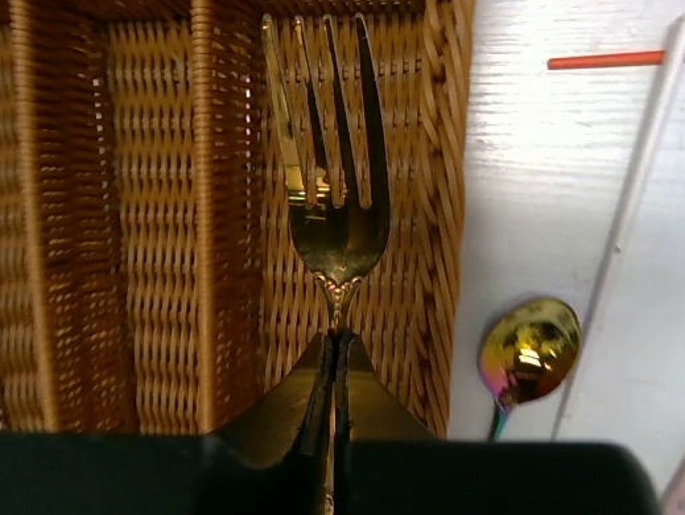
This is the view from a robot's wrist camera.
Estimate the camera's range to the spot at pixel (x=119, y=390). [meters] I'd estimate 0.298 m.
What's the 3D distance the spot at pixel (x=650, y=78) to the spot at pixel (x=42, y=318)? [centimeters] Roughly 29.9 cm in a straight line.
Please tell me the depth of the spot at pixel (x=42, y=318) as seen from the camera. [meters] Maybe 0.252 m.
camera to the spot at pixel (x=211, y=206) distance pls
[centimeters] About 22.3 cm.
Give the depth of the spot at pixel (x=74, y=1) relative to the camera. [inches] It's 9.6 in away.
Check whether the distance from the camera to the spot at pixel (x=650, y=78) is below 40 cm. Yes
